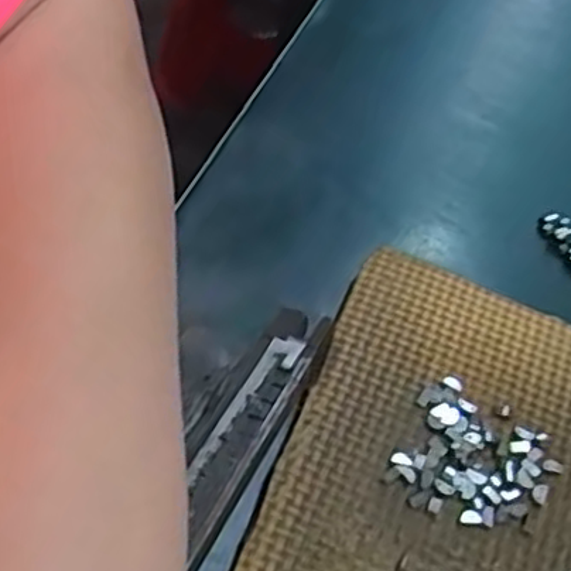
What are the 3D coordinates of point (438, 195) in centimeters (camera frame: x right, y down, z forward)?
(6.2, -3.7, 35.6)

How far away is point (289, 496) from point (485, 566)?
0.198 feet

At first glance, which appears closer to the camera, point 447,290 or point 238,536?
point 238,536

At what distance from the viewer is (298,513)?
0.850 feet

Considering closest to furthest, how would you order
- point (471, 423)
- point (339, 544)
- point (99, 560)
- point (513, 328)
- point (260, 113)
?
point (99, 560)
point (339, 544)
point (471, 423)
point (513, 328)
point (260, 113)

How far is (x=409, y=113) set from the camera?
1.231ft

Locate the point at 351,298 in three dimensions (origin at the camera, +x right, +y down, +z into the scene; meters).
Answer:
(0.023, 0.005, 0.308)

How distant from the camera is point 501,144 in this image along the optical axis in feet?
1.258

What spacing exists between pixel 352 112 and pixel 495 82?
7.5 cm

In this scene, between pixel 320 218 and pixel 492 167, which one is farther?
pixel 492 167

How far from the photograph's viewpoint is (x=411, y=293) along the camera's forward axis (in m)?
0.311

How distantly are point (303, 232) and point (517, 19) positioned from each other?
0.182 metres

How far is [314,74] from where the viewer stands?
1.244 ft

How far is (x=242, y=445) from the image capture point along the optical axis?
0.258m

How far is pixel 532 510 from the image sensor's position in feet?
0.897

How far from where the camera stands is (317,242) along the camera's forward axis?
0.331 meters

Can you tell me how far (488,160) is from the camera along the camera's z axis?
0.377m

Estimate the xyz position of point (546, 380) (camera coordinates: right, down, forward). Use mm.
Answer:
(89, 32, 304)

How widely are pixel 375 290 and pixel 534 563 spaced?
0.101m

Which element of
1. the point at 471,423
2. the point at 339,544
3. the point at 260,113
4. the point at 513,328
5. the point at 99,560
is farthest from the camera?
the point at 260,113

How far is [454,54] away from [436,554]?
0.765 ft

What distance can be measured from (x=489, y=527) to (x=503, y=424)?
0.036 meters

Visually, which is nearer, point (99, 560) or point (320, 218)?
point (99, 560)
